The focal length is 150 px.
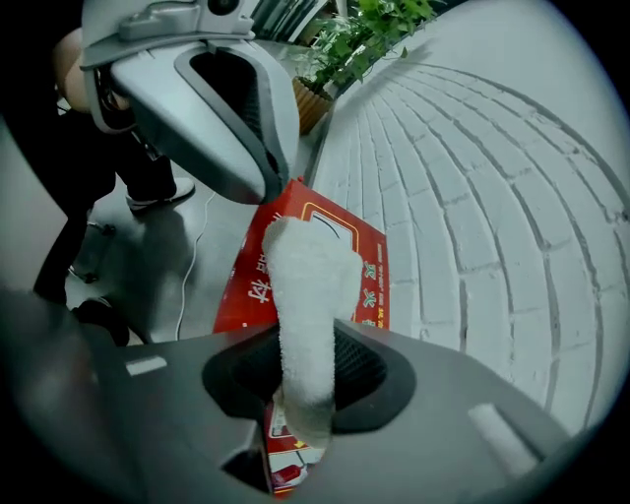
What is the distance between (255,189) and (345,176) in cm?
60.2

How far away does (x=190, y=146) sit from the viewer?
0.116 feet

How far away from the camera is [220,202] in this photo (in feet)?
2.114

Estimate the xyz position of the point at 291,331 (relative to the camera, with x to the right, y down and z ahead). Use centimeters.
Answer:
(-1.3, 4.8, 7.8)

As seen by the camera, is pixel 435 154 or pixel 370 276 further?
pixel 435 154

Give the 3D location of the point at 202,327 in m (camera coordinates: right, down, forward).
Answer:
(-0.427, 0.304, 0.444)

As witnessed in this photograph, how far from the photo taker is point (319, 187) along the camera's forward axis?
29.53 inches

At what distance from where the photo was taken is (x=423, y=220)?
0.239 meters

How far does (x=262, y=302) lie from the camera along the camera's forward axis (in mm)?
106

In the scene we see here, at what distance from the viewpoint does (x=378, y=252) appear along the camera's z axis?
8.03 inches

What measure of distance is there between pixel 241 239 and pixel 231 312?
62.6cm

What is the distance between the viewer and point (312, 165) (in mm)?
921

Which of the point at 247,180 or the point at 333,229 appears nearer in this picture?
the point at 247,180

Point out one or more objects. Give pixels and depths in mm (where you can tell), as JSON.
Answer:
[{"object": "potted plant", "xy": [370, 34]}, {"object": "white cloth", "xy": [308, 286], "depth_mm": 88}]

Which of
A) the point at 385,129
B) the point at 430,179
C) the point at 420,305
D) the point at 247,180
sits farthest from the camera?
the point at 385,129

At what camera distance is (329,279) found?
0.096 m

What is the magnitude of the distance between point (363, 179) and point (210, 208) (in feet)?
2.223

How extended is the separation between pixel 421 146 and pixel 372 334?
0.449 meters
